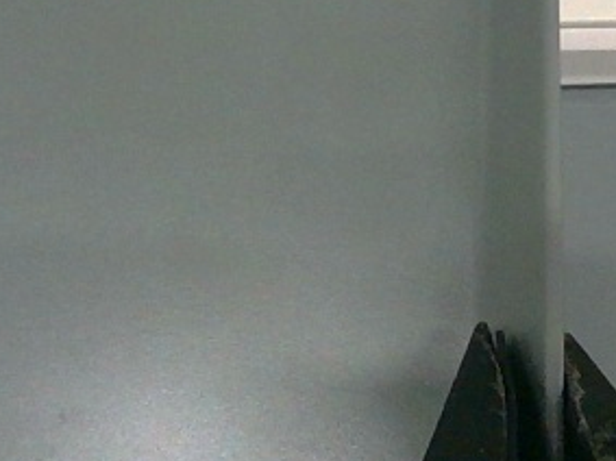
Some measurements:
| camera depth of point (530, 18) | 0.11 meters. |
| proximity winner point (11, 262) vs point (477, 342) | Point (477, 342). |
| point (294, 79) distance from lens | 0.12 meters. |
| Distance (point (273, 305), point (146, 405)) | 0.02 meters. |
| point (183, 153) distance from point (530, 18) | 0.05 meters. |
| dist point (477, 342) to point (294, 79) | 0.05 meters. |
